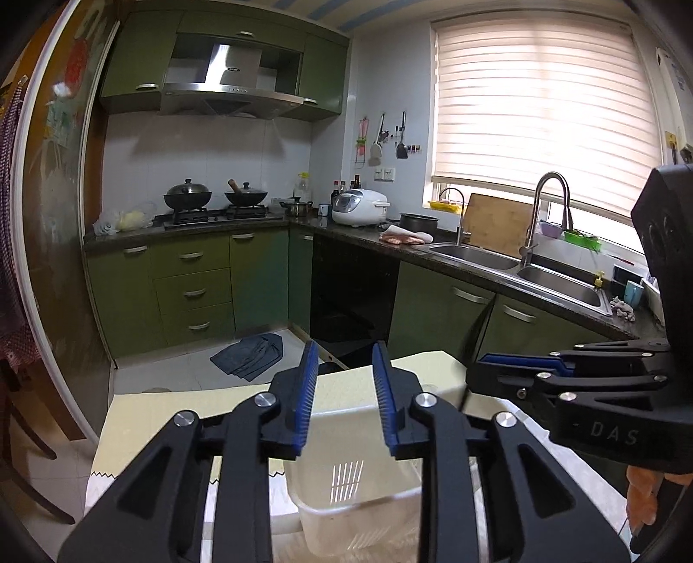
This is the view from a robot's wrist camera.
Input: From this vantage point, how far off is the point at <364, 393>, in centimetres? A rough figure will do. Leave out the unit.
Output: 37
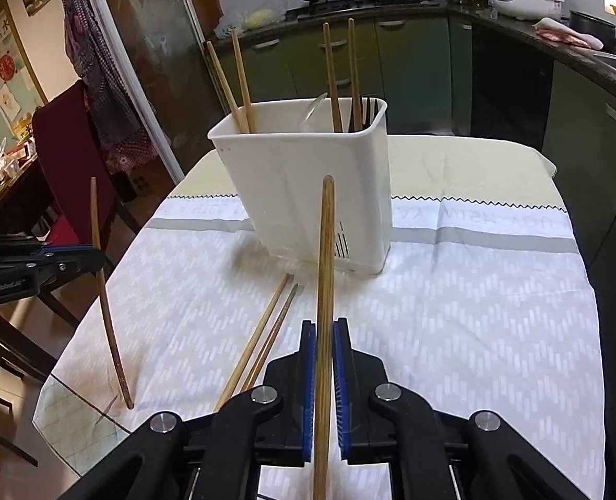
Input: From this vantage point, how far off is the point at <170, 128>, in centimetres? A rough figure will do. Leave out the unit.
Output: 111
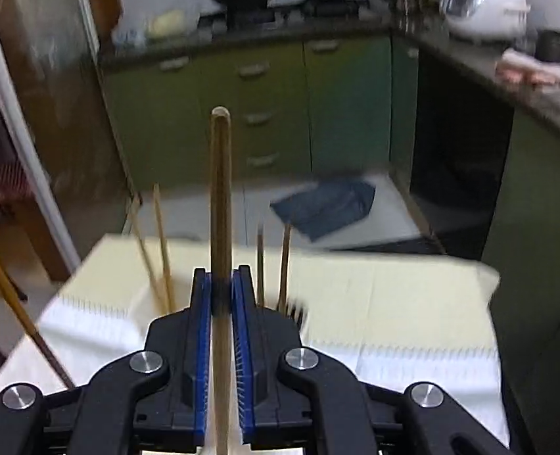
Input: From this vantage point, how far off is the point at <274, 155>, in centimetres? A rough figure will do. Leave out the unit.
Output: 187
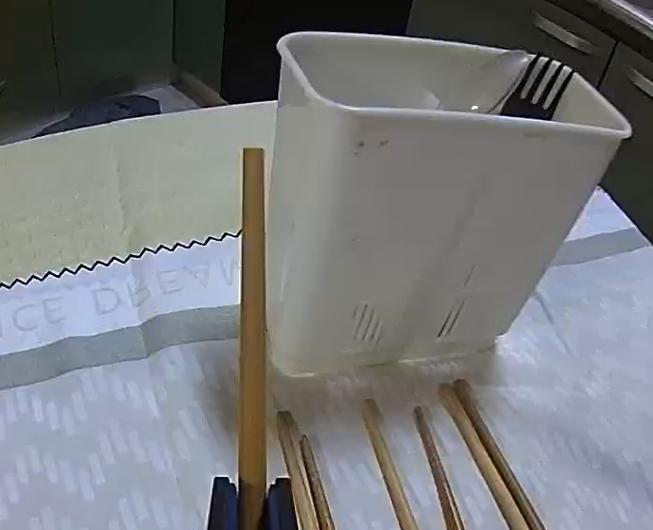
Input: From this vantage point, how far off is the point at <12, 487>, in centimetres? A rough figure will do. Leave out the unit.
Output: 22
